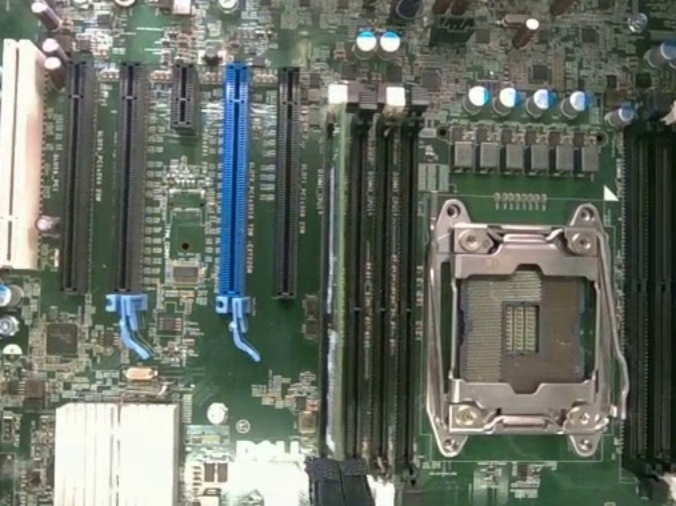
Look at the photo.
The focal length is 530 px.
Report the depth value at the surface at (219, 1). 21.5 centimetres
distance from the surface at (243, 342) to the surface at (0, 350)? 9.7 centimetres
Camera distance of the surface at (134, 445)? 19.0 centimetres
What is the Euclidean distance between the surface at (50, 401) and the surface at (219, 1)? 17.4 centimetres
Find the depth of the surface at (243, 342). 19.3 centimetres
